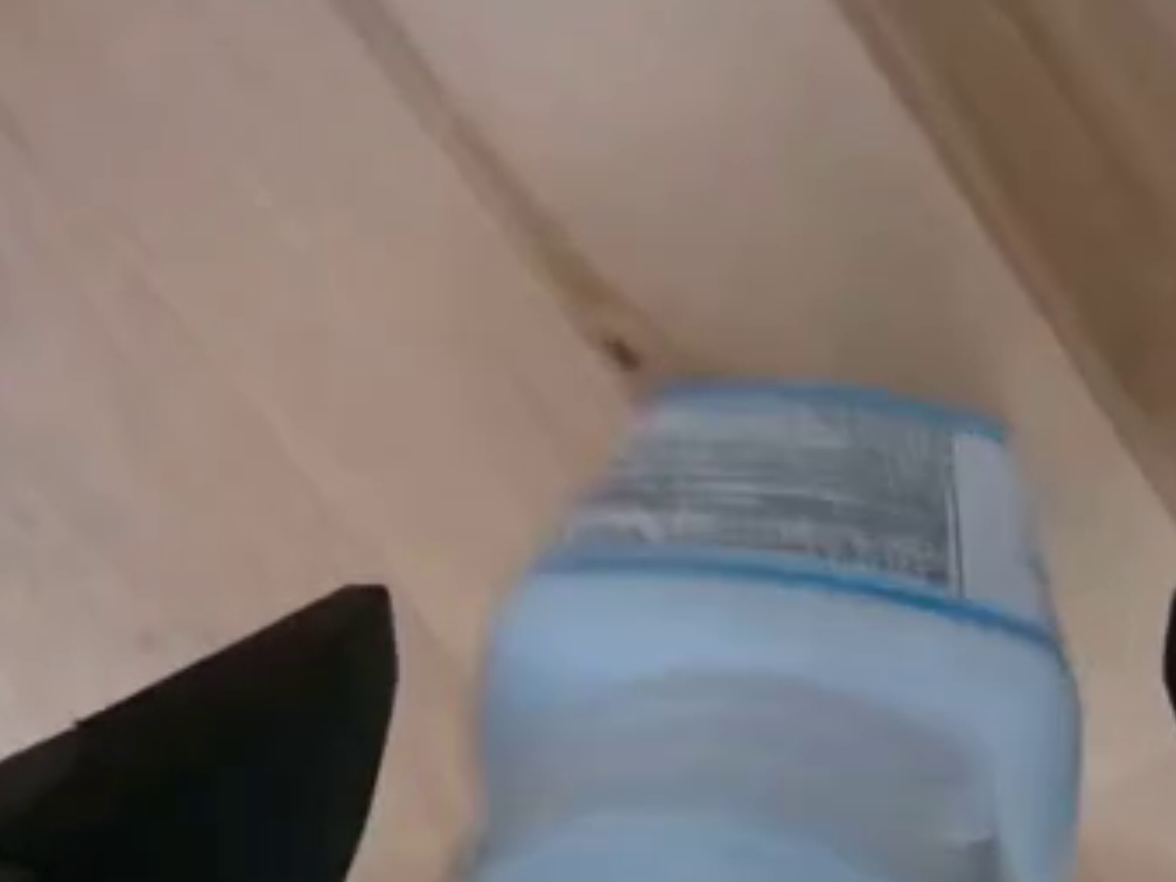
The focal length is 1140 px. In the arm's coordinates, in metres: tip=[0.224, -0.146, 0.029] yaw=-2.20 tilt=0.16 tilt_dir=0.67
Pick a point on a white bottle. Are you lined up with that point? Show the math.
White bottle: at (771, 862)
Spot straight below the gripper: (778, 652)
Error right in the image ~ 0.001 m
Error up in the image ~ 0.005 m (measured parallel to the ground, though from here the point appears below the landing spot)
Image right, in the arm's axes = (cos(yaw), sin(yaw)) = (cos(-2.20), sin(-2.20)) = (-0.589, -0.808)
Image up, in the arm's axes = (-sin(yaw), cos(yaw)) = (0.808, -0.589)
Move = error right * image right + error up * image up = 0.001 * (-0.589, -0.808) + 0.005 * (0.808, -0.589) = (0.003, -0.004) m
Target = tip + move = (0.224, -0.146) + (0.003, -0.004) = (0.227, -0.150) m
Length of the move = sqrt(0.003**2 + (-0.004)**2) = 0.005 m
Lined up (within 0.02 m)? 0.005 < 0.02, so yes
